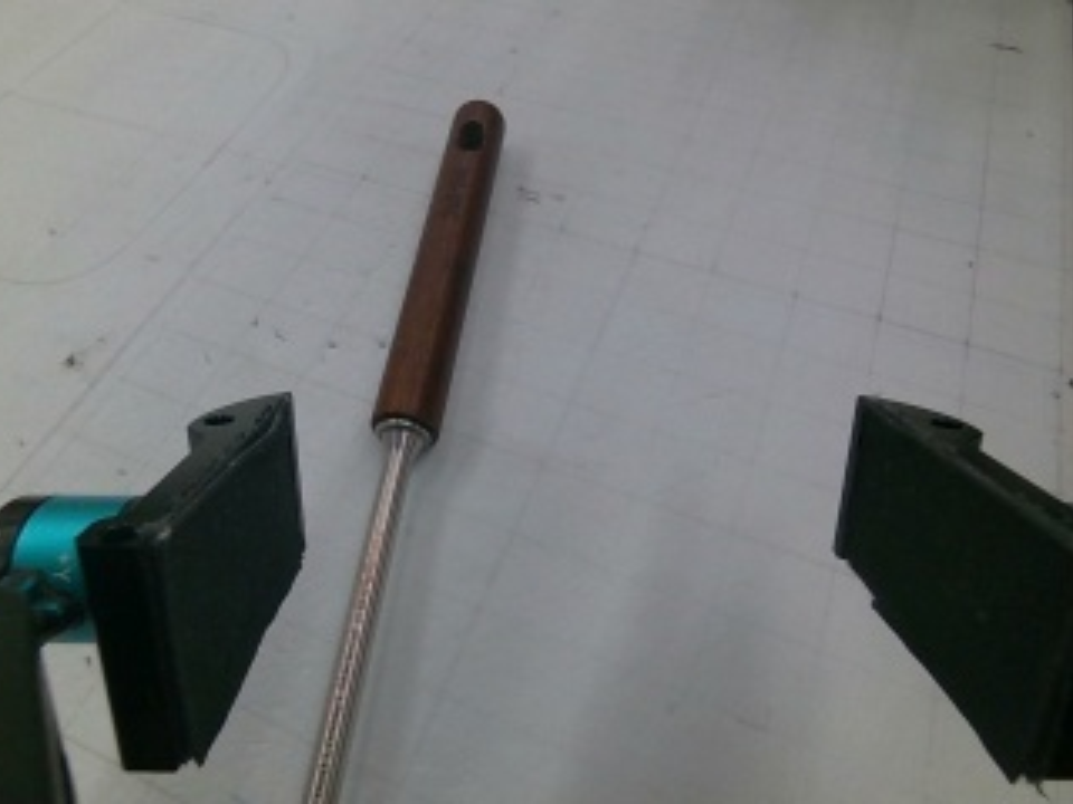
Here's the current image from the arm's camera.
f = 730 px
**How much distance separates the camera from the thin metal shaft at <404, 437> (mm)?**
179

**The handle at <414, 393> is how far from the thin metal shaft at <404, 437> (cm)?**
1

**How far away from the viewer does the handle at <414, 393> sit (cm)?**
18

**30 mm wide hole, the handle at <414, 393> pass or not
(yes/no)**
Yes.

